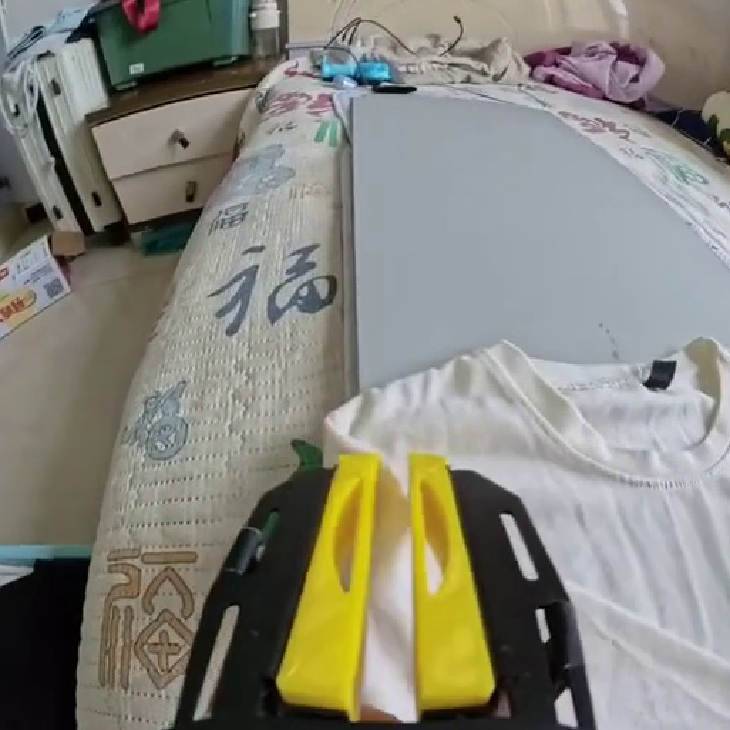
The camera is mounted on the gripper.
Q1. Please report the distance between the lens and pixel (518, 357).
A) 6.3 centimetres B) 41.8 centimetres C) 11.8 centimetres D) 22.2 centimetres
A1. D

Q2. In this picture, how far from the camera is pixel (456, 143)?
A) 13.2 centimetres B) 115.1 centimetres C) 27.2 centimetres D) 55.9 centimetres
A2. D

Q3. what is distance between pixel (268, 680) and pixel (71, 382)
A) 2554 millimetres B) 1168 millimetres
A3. B

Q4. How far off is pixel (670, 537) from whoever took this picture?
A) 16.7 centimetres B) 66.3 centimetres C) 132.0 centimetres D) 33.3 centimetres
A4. A

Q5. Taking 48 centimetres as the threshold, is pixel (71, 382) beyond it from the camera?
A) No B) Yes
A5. B

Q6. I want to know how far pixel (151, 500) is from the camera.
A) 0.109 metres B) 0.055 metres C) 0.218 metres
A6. C

